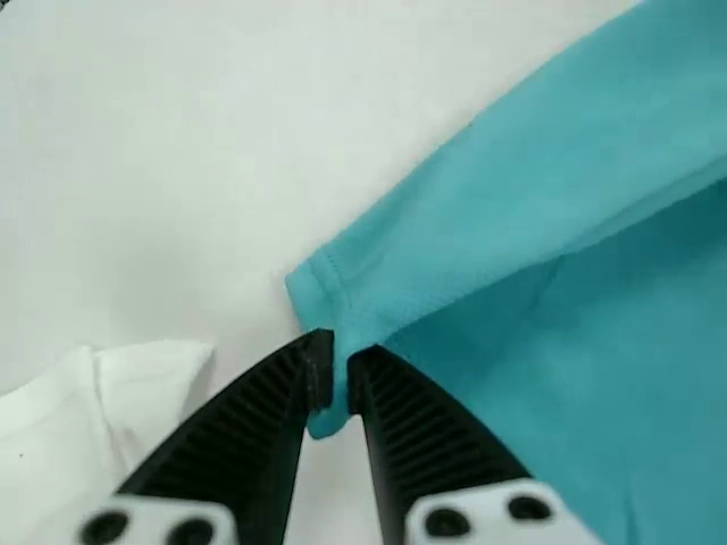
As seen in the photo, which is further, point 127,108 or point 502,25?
point 127,108

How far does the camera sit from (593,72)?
15.2cm

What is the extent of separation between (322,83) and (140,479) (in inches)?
5.83

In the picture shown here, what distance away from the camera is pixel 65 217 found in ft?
0.73

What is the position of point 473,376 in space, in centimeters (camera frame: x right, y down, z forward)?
(3.5, 3.3, 16.3)

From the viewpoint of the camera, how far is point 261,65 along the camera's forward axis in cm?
19.5

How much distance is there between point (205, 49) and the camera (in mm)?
203

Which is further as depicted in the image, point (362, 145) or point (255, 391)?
point (362, 145)

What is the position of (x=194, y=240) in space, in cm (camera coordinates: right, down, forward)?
(-6.6, -1.3, 20.2)

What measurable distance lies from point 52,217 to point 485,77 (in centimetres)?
19.0

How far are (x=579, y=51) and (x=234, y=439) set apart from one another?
14.4 cm

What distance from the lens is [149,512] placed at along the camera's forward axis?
0.239 feet

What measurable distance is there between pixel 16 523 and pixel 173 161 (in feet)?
0.49

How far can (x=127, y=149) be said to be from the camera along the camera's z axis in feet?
0.70

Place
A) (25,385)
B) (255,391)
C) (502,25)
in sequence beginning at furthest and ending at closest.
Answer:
(25,385) → (502,25) → (255,391)

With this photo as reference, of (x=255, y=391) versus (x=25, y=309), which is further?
(x=25, y=309)

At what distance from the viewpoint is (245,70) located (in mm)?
197

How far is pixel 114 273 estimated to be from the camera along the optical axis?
0.21m

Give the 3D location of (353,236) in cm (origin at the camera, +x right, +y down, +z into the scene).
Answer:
(-0.3, -1.2, 16.8)

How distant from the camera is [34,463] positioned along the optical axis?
19.5 centimetres

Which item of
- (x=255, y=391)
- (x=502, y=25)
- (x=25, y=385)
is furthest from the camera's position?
(x=25, y=385)

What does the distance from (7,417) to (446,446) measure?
0.648 ft

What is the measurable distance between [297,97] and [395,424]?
135mm
